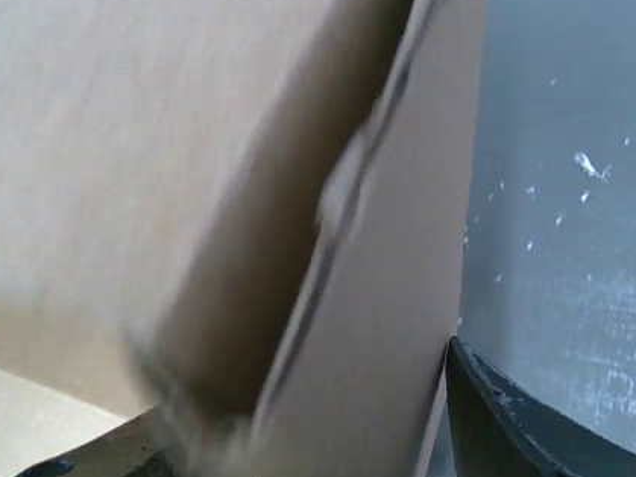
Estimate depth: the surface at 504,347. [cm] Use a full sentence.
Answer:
As far as I can tell, the surface at 504,347 is 20.4 centimeters from the camera.
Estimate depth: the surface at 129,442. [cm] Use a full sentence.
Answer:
As far as I can tell, the surface at 129,442 is 8.6 centimeters from the camera.
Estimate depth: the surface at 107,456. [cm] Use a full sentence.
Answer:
As far as I can tell, the surface at 107,456 is 8.1 centimeters from the camera.
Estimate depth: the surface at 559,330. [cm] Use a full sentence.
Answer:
As far as I can tell, the surface at 559,330 is 19.8 centimeters from the camera.
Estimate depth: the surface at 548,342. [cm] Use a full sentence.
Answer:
As far as I can tell, the surface at 548,342 is 20.0 centimeters from the camera.
